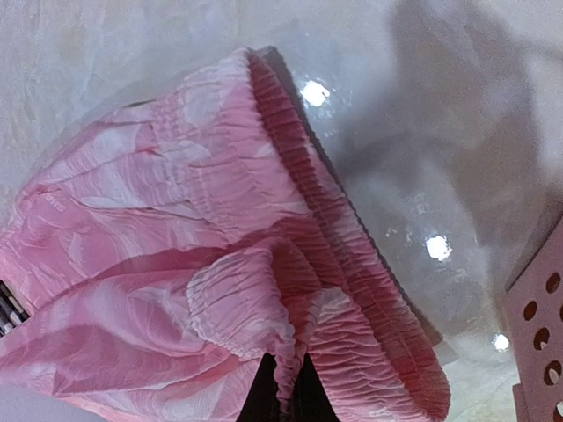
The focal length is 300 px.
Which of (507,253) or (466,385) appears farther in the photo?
(466,385)

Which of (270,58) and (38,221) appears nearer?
(270,58)

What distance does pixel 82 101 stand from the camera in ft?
0.44

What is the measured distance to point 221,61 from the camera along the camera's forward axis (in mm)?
98

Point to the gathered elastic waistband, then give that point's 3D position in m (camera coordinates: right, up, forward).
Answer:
(353,290), at (0.029, -0.033, 0.117)

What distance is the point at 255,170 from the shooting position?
0.11m

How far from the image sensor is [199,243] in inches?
5.15

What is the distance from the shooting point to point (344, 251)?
0.384 feet

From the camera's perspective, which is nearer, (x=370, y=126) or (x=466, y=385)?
(x=370, y=126)

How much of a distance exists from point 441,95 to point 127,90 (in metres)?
0.13

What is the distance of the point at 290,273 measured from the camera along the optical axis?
105mm

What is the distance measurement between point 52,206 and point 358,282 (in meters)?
0.19

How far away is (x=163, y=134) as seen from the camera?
11.2 cm

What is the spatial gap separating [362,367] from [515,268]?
80mm

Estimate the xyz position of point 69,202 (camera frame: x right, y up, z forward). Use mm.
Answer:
(-128, 4, 149)

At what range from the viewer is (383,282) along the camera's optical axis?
119 mm

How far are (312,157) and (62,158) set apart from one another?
140mm

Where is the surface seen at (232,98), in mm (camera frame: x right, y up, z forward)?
(-17, 39, 98)
